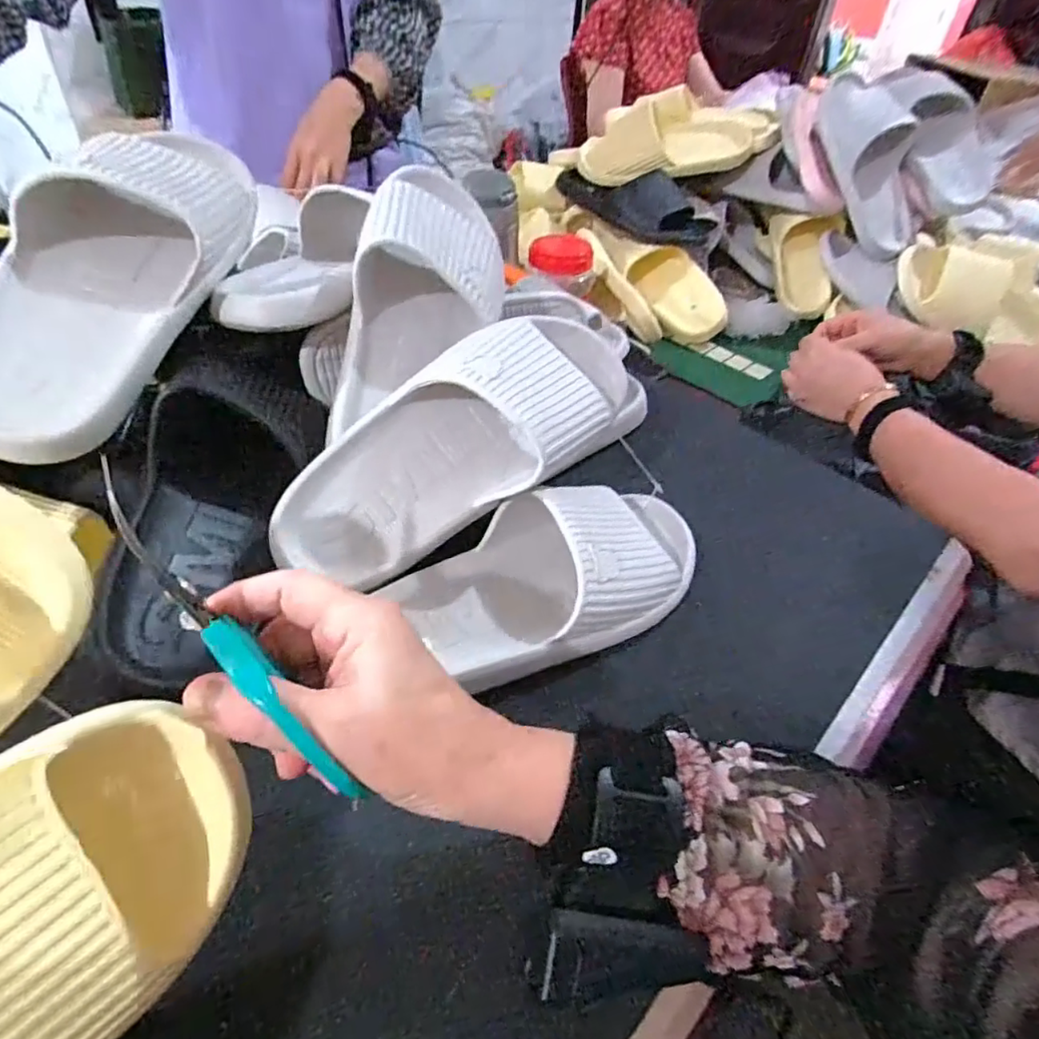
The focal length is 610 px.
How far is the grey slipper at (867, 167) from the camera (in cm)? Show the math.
Opposite edges: (874, 82), (870, 254)
Real size across the view ≈ 25.3 cm
Apparent size = √((874 − 870)² + (254 − 82)²) = 172 px
Distance = focal length × real size / apparent size = 610 × 25.3 / 172 = 89.7 cm
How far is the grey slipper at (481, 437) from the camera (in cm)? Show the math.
Opposite edges: (273, 559), (613, 347)
Real size across the view ≈ 25.9 cm
Apparent size = √((613 − 273)² + (559 − 347)²) = 401 px
Distance = focal length × real size / apparent size = 610 × 25.9 / 401 = 39.4 cm
